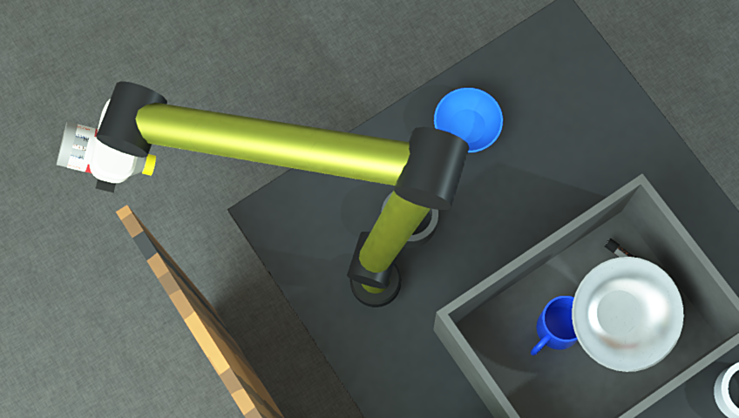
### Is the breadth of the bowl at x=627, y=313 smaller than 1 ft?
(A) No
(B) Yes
B

